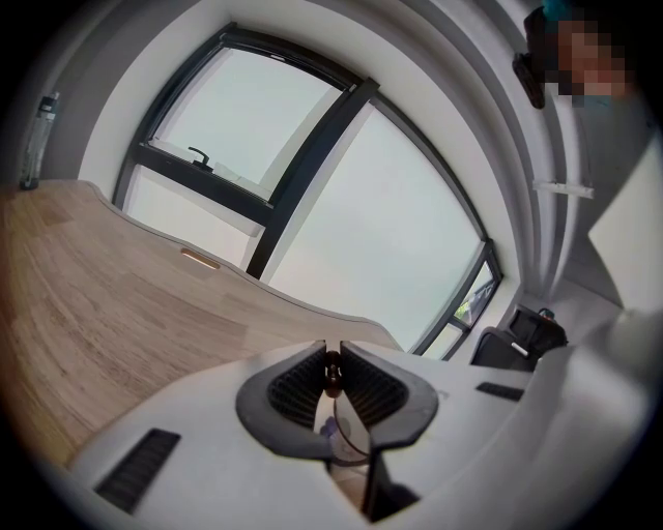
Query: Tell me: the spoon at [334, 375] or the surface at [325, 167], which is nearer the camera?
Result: spoon at [334, 375]
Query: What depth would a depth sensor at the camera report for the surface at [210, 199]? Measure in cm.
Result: 57.9
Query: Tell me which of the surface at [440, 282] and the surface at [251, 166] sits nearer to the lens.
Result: surface at [251, 166]
